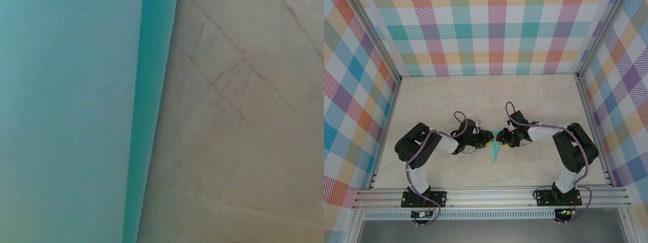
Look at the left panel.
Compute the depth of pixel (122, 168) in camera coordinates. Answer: 0.085 meters
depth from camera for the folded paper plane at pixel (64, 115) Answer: 0.083 meters
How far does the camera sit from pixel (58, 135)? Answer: 0.085 meters
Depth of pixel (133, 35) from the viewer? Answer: 0.075 meters
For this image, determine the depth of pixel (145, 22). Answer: 0.074 meters
